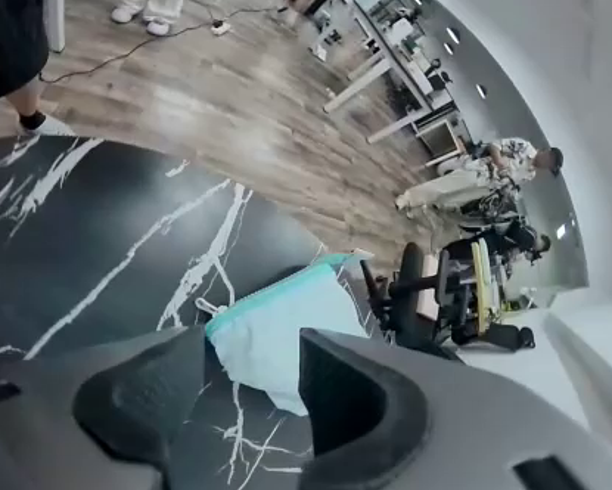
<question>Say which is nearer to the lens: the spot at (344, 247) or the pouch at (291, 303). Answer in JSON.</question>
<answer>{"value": "pouch at (291, 303)"}</answer>
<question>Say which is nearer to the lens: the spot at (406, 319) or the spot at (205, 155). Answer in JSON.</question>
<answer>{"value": "spot at (205, 155)"}</answer>
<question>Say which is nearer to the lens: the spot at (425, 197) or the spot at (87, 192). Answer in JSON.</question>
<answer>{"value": "spot at (87, 192)"}</answer>
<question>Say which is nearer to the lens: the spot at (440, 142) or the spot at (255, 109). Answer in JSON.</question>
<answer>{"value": "spot at (255, 109)"}</answer>
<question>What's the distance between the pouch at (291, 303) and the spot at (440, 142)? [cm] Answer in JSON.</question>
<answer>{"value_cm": 544.6}</answer>
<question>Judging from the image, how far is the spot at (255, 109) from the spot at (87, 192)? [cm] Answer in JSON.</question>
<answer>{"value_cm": 138.9}</answer>
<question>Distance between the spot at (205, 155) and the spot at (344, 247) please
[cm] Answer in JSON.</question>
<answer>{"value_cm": 106.7}</answer>
